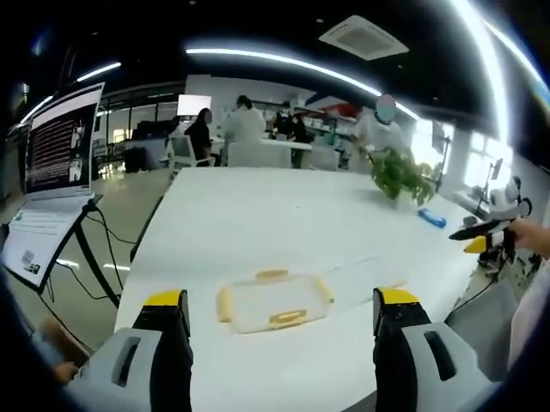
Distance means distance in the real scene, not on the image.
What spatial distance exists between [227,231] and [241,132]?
2095mm

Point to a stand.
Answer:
[96, 258]

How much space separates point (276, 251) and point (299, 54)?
4068mm

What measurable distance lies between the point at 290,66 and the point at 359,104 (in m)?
2.397

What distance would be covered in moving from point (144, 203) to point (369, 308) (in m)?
2.928

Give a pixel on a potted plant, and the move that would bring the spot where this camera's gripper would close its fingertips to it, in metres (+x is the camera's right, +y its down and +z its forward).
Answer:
(400, 172), offset (0.569, -0.208, 0.596)

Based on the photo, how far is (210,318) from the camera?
0.767ft

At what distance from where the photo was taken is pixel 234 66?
3.593 metres

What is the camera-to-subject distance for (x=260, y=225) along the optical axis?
0.523 m

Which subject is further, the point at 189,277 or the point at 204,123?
the point at 204,123

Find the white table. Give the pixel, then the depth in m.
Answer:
(258, 215), 0.577 m

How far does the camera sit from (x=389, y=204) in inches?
33.81

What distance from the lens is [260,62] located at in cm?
349.1

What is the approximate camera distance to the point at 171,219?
1.561 feet

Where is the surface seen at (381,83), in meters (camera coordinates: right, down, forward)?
(2.495, -3.038, 3.243)

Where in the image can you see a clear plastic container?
(272,301)

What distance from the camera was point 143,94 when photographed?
10.383ft

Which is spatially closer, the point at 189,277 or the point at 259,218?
the point at 189,277

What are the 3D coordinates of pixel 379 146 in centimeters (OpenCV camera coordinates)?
(98.1, -59.3, 155.0)

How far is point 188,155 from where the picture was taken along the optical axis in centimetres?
192.4

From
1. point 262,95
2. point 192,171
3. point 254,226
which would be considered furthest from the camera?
point 262,95
